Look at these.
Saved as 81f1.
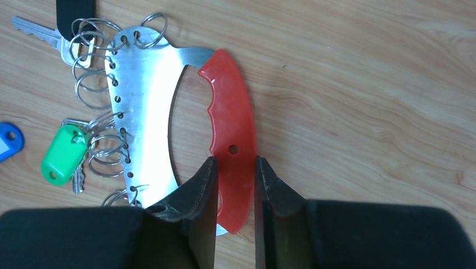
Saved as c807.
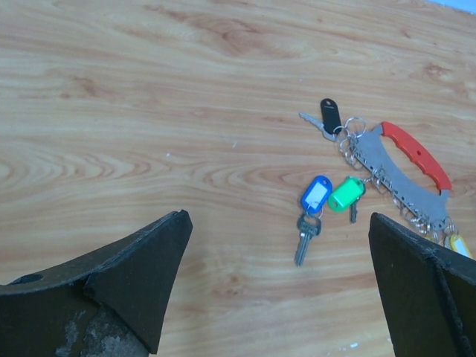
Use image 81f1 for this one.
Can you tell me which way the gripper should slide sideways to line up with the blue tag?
Left
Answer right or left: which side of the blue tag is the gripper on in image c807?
Left
